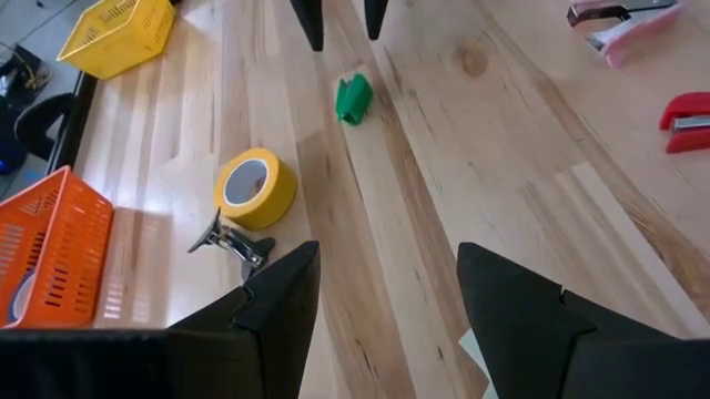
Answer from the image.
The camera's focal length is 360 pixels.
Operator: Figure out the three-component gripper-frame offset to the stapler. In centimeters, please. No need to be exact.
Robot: 1 centimetre to the left; 4 centimetres up; 20 centimetres forward
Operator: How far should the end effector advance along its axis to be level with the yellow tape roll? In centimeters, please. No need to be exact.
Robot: 16 centimetres
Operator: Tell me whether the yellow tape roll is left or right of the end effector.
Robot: left
